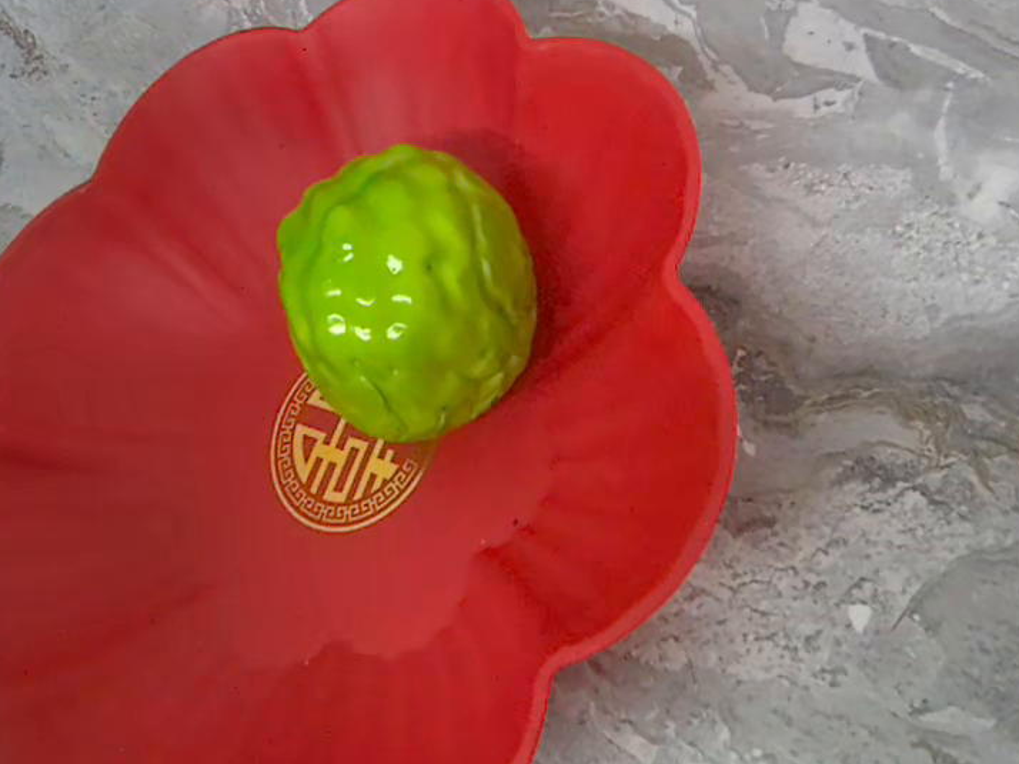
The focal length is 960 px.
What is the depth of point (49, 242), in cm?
32.8
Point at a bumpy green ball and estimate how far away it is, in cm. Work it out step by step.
Location: (411, 300)
Edges: (354, 160), (462, 423)
Apparent size = sqrt((462 - 354)^2 + (423 - 160)^2) = 284 px
Real size: about 7.0 cm
Distance = focal length * real size / apparent size = 960 * 7.0 / 284 = 23.7 cm
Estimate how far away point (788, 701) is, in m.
0.222
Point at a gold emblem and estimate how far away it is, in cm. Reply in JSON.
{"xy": [346, 479], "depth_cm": 29.4}
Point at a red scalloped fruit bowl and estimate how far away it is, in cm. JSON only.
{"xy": [240, 621], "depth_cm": 28.7}
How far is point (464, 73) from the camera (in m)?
0.301
